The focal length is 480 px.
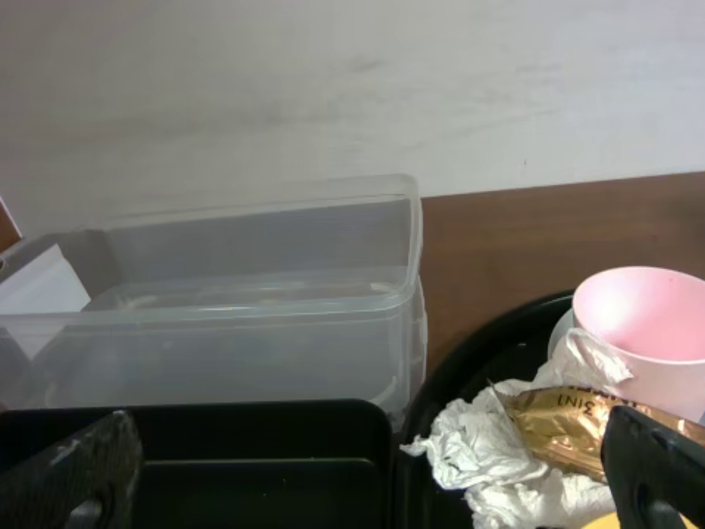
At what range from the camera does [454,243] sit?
1.655ft

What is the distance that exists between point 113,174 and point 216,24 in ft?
0.783

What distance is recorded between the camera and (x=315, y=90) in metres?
0.558

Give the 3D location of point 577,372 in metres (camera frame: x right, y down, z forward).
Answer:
(0.113, 0.054, 0.233)

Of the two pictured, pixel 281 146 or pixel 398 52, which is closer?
pixel 398 52

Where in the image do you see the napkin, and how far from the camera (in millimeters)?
(492,448), 261 millimeters

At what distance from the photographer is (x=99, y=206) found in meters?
0.656

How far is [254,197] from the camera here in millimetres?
608

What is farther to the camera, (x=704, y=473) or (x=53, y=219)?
(x=53, y=219)

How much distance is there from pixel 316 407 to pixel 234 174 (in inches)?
16.29

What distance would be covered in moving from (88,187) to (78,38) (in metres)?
0.183

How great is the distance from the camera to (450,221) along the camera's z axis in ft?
1.803

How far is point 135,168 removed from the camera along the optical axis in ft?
2.047

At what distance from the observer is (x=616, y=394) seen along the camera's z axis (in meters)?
0.222

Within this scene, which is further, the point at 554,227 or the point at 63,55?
the point at 63,55

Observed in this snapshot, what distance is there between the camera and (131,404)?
0.327 metres

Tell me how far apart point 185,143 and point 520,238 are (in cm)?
41.7

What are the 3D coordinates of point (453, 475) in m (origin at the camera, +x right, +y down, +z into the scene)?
(0.054, 0.113, 0.252)
